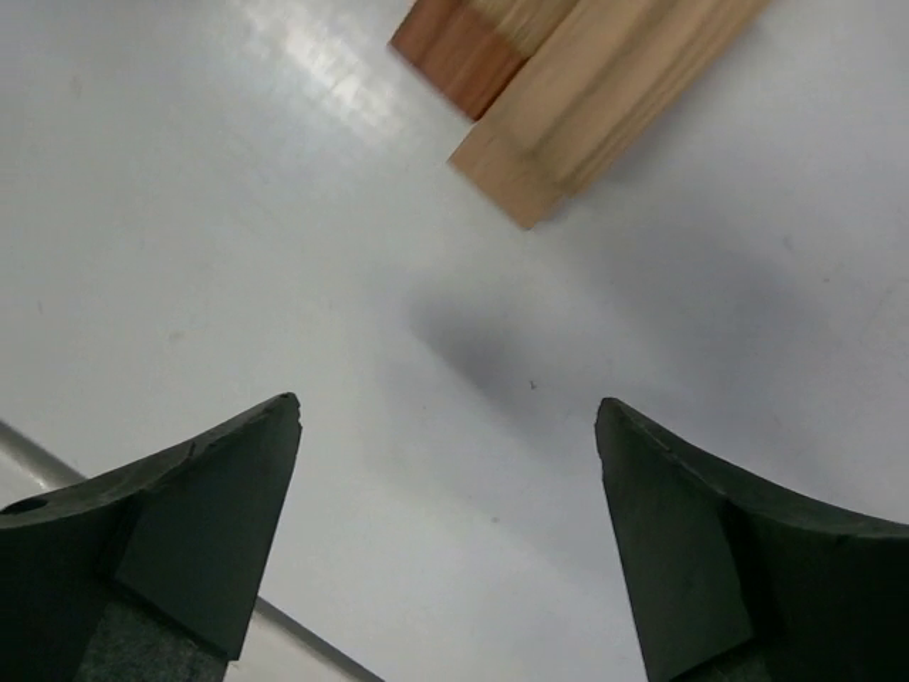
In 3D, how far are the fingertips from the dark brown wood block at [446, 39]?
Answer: about 0.093m
